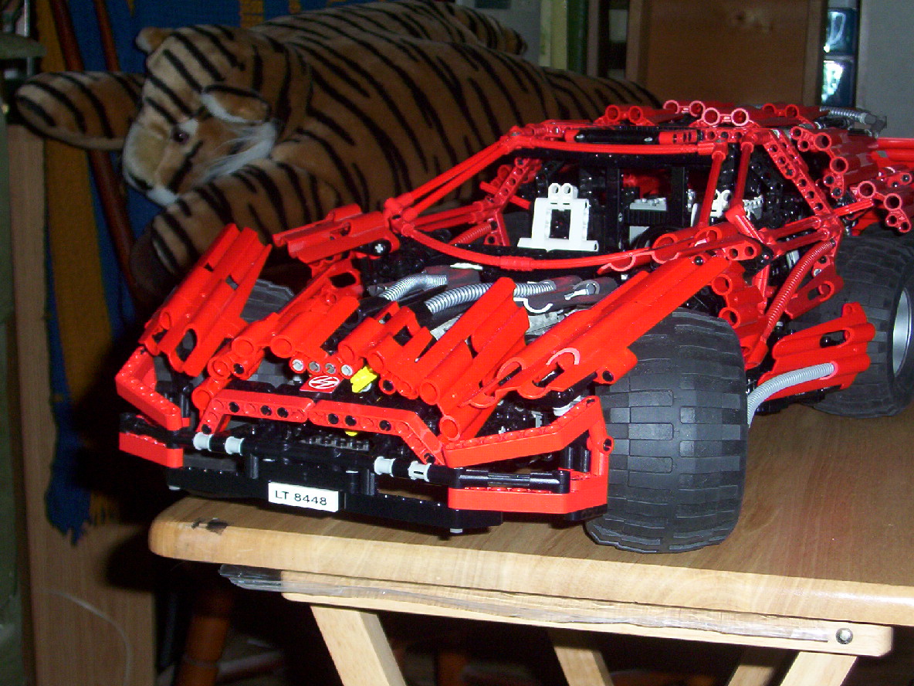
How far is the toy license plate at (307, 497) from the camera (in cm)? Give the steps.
Endpoints: (268, 491), (338, 502)
Real span ≈ 2.9 cm
Span in the image = √((338 − 268)² + (502 − 491)²) = 71 px
Focal length ≈ 1690 px
Distance from the camera = focal length × real span ÷ span in the image = 1690 × 2.9 ÷ 71 = 69.0 cm
